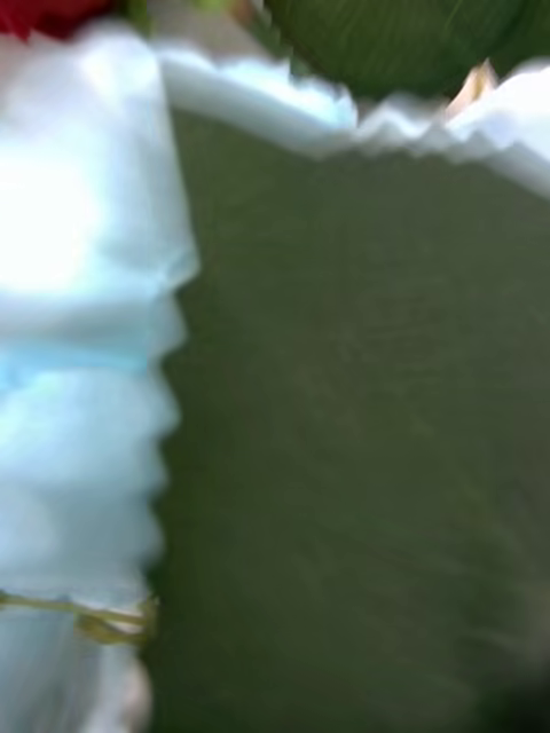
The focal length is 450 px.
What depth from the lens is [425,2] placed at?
0.107 metres

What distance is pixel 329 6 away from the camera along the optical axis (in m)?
0.109

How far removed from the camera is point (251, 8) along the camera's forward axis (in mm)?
110

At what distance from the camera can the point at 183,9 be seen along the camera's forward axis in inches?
4.24
